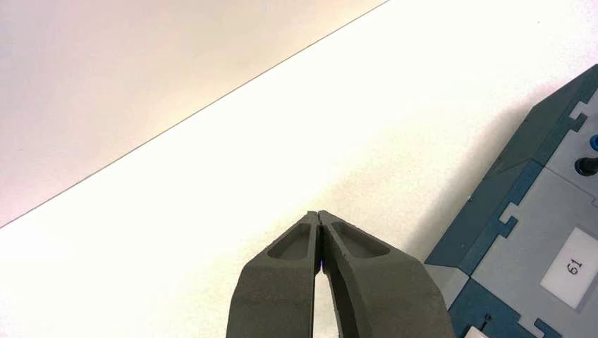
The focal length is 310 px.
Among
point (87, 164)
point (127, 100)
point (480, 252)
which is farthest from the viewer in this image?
point (87, 164)

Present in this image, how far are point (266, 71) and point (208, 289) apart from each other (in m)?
0.252

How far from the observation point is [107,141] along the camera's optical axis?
1.046 ft

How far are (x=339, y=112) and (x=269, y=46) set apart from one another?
0.105 metres

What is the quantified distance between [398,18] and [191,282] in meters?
0.384

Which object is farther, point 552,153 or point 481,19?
point 481,19

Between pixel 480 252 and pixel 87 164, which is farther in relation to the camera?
pixel 87 164

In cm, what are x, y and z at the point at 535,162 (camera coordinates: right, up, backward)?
(17.8, 0.6, -22.7)

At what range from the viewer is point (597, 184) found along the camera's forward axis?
22.0 centimetres

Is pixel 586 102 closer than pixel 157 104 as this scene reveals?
Yes

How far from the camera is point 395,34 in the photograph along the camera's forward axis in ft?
1.201

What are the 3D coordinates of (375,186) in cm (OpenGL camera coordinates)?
(8.1, -1.8, -32.1)

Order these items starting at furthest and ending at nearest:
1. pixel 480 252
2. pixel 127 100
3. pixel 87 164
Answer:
pixel 87 164, pixel 127 100, pixel 480 252

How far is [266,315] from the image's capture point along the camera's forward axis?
2.72 inches

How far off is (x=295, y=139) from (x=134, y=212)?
0.194 meters

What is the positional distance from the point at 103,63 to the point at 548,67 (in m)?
0.450

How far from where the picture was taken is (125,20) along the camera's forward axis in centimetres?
22.2

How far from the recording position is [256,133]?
347 mm

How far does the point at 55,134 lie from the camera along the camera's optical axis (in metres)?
0.276

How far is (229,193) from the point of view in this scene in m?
0.331

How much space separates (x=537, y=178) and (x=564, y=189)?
0.76 inches

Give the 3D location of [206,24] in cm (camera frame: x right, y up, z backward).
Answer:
(-7.9, 12.6, -26.2)

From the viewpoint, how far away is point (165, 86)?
29.8cm
